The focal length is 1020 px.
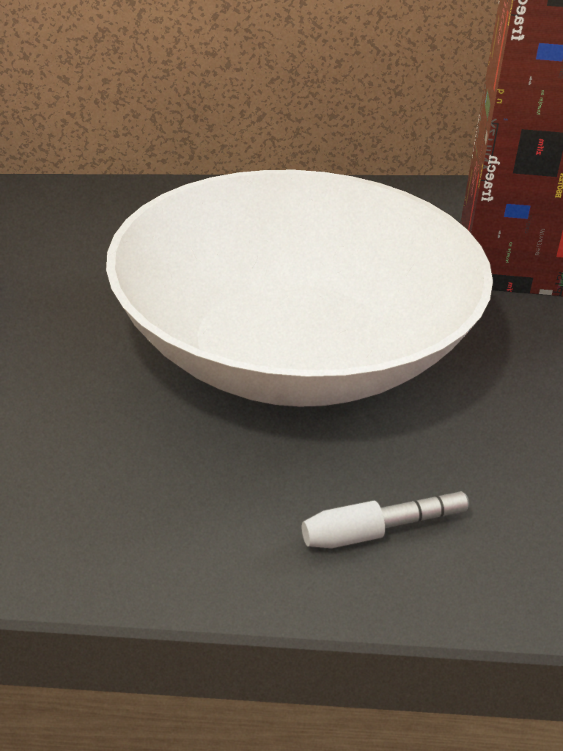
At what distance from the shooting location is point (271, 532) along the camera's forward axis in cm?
31.5

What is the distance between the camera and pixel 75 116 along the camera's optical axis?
0.476 m

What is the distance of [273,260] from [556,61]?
0.132m

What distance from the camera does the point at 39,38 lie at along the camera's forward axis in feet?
1.485

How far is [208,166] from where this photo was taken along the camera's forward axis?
49.8 cm

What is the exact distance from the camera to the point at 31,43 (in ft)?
1.489

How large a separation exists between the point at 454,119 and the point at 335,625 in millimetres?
290

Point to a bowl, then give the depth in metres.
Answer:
(298, 284), 0.418 metres

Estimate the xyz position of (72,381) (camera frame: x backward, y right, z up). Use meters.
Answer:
(-0.369, -0.076, -0.002)

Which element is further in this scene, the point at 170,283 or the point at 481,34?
the point at 481,34

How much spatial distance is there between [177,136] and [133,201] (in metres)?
0.040

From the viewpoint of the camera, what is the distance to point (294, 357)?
1.244 feet

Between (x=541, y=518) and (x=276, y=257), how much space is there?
15.9cm

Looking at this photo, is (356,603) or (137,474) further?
(137,474)

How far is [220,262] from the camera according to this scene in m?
0.412

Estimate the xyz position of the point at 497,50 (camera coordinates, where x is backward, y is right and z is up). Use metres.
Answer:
(-0.385, 0.082, 0.123)

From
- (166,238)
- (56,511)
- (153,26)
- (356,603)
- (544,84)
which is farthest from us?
(153,26)

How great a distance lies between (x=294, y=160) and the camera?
499 millimetres
